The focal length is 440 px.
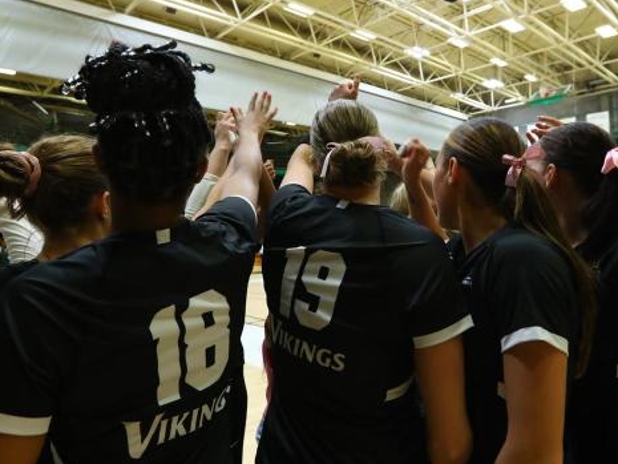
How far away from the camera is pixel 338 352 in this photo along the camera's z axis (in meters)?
1.21

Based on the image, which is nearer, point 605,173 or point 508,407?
point 508,407

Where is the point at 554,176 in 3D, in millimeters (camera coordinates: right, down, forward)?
(838, -188, 1467)

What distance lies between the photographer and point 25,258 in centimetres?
182

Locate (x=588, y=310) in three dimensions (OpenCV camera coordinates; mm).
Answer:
(720, 202, 1091)

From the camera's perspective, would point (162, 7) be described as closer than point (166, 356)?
No

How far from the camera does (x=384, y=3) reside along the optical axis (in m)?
11.2

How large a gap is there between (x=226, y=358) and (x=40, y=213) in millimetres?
676

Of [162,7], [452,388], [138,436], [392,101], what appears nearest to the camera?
[138,436]

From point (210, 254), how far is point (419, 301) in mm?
531

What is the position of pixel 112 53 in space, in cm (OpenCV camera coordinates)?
(-43, -39, 102)

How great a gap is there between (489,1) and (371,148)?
1180 cm

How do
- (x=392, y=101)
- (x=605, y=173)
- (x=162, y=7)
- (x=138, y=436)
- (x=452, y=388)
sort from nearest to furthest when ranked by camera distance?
(x=138, y=436) → (x=452, y=388) → (x=605, y=173) → (x=162, y=7) → (x=392, y=101)

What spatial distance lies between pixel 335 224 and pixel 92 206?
694mm

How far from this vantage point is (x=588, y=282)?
3.58ft

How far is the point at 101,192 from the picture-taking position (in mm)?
1313

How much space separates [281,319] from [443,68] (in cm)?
1655

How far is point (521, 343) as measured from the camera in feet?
3.24

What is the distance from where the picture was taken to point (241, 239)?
1.20 metres

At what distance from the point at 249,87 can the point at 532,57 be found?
415 inches

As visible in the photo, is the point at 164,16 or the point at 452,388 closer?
the point at 452,388

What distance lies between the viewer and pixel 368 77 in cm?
1745

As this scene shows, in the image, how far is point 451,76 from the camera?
52.5 feet
